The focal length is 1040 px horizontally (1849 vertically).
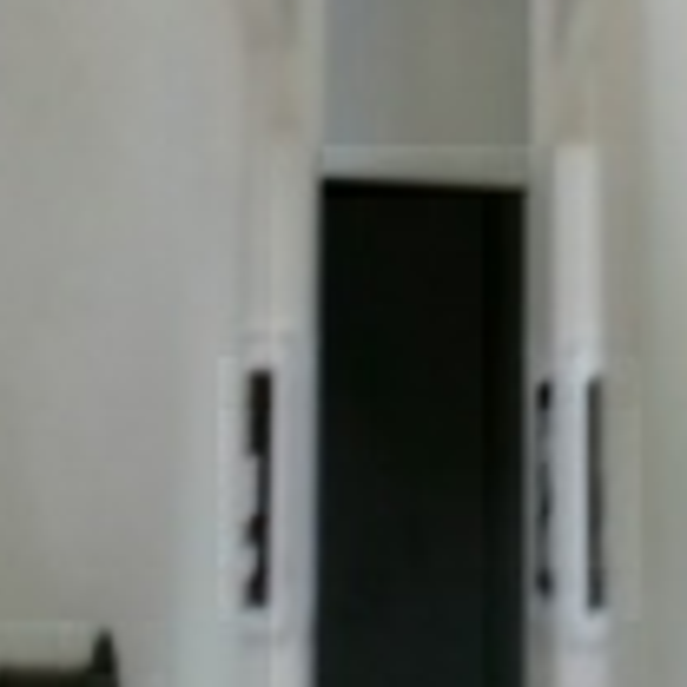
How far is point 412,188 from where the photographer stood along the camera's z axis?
0.201 meters

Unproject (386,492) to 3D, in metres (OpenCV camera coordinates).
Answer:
(0.009, 0.017, 0.214)

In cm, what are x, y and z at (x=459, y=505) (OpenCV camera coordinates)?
(2.3, 1.9, 21.4)

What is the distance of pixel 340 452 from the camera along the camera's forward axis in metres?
0.213

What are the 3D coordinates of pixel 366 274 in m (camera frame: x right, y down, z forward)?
(0.004, -0.008, 0.205)

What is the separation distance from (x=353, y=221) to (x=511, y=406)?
0.038 m

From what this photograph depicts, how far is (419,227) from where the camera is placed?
0.203 m

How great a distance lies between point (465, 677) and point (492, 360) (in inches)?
1.59

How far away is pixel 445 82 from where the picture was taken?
19.5 cm

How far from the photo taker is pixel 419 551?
217 millimetres

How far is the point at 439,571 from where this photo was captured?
0.217m

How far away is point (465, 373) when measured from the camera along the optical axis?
208 millimetres

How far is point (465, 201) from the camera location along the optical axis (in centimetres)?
20.1

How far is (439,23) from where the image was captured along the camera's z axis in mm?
193
